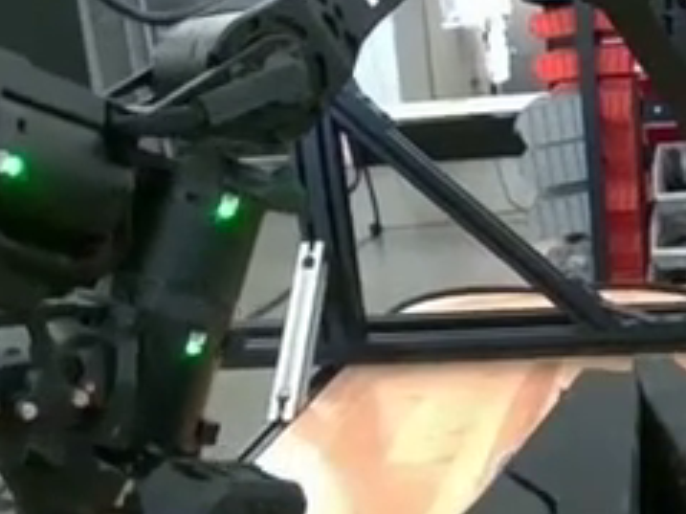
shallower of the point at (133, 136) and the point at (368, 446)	The point at (133, 136)
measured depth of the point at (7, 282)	390 mm
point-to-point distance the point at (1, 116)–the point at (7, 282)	64 mm
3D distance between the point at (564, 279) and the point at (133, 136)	416 mm
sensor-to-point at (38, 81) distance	386 mm
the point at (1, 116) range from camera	373 mm
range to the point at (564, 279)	718 mm
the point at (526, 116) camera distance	2635 mm
